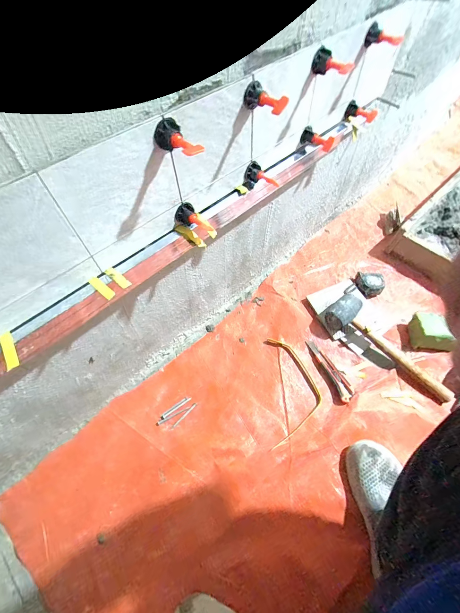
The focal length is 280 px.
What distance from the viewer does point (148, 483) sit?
570 mm

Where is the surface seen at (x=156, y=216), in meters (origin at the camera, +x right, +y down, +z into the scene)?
(-0.104, -0.128, 0.393)

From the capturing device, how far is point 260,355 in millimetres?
708

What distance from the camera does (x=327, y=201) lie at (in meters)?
0.850

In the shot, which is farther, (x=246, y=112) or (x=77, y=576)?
(x=77, y=576)

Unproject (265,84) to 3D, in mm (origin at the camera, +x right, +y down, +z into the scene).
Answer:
(50, -312, 389)

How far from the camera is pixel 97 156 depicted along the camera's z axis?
0.293 metres

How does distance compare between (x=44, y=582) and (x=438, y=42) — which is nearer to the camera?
(x=44, y=582)

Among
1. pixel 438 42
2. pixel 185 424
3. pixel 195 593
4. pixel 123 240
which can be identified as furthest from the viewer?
pixel 438 42

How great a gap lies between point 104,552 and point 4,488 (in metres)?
0.250

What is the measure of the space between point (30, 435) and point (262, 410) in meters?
0.477

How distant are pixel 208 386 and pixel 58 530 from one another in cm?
39.9

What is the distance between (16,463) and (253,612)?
52.5 cm

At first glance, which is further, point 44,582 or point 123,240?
point 44,582

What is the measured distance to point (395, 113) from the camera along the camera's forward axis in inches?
31.38

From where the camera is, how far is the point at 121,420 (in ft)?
2.065

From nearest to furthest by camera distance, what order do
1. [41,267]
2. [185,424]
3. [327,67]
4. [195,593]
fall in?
[41,267], [327,67], [195,593], [185,424]

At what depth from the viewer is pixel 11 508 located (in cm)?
55.7

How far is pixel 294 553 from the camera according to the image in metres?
0.511

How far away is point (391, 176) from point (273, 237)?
0.660 m

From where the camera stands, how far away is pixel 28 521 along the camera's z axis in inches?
21.62

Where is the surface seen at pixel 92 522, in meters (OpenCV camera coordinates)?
(-0.272, 0.428, 0.547)

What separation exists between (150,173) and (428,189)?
42.44 inches
